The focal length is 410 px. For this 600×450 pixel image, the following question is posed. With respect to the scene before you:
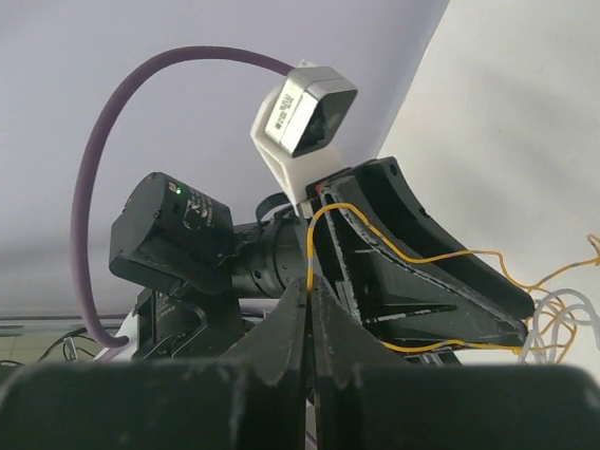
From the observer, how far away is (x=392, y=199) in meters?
0.246

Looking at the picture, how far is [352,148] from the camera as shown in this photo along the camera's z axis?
2.270 ft

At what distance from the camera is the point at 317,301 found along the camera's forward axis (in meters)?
0.113

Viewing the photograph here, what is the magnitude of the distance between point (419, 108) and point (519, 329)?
1.312 feet

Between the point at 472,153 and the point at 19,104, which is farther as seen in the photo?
the point at 19,104

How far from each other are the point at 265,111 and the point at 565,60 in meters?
0.299

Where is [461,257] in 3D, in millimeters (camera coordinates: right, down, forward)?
(90, 18, 225)

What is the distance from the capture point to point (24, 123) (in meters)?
0.521

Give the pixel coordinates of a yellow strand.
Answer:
(311,249)

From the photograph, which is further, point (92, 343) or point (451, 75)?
point (92, 343)

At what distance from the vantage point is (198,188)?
65.0cm

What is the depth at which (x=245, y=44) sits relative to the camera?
1.778ft

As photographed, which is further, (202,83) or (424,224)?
(202,83)

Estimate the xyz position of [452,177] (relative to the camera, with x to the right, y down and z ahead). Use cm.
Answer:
(17.6, -5.4, 46.8)

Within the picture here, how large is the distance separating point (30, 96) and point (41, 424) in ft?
1.931

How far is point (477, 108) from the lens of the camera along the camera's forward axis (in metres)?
0.444

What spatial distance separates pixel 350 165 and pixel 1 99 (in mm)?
488

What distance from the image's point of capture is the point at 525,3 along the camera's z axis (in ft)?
1.315
